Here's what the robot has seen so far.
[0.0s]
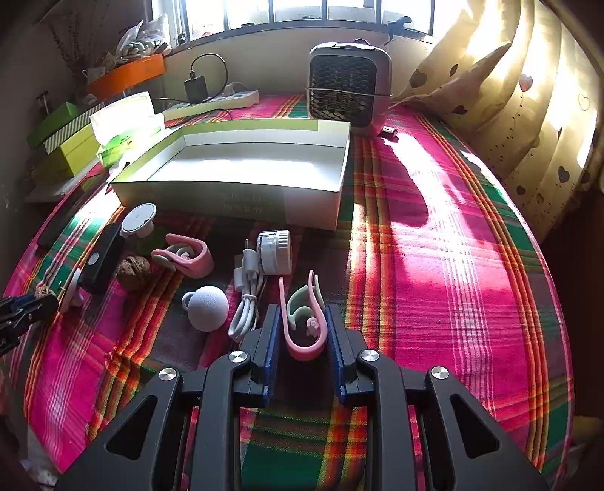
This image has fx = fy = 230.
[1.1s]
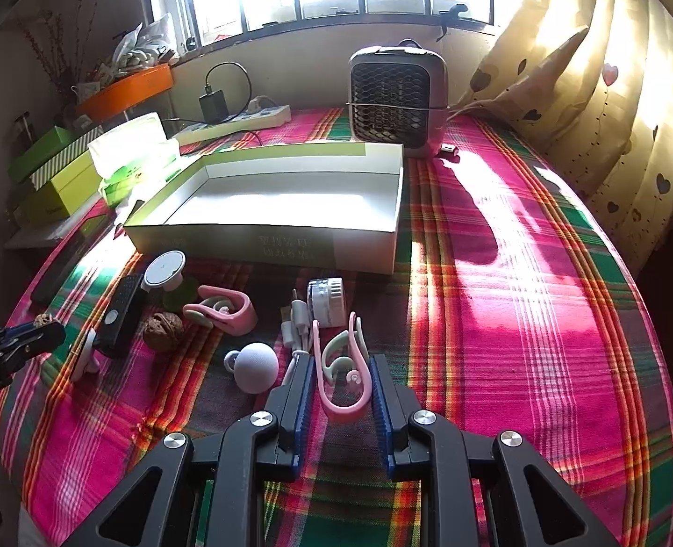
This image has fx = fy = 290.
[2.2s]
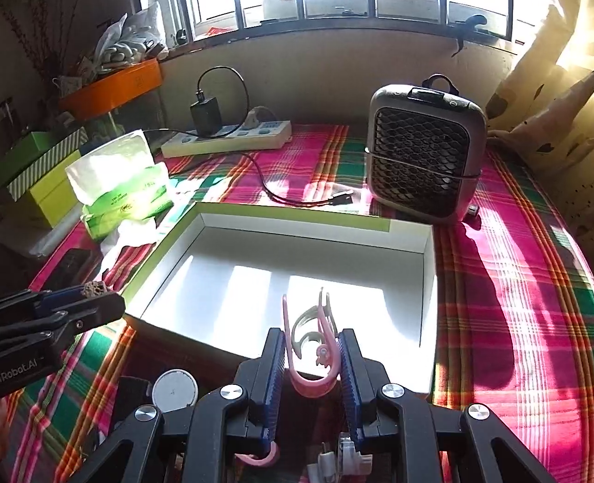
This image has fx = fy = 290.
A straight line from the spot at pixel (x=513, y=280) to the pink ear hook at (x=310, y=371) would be 9 inches long.
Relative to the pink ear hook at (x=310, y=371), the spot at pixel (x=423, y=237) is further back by 5 inches.
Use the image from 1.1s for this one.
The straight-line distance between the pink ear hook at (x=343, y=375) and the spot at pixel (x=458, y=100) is 23 inches.
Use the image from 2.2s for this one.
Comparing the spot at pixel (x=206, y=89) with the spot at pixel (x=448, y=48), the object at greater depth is the spot at pixel (x=206, y=89).
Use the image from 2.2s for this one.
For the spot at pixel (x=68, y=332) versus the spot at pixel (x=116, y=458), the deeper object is the spot at pixel (x=68, y=332).
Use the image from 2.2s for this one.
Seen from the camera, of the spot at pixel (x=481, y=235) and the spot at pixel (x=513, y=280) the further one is the spot at pixel (x=481, y=235).
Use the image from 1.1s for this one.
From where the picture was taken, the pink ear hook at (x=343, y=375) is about 5 inches away.
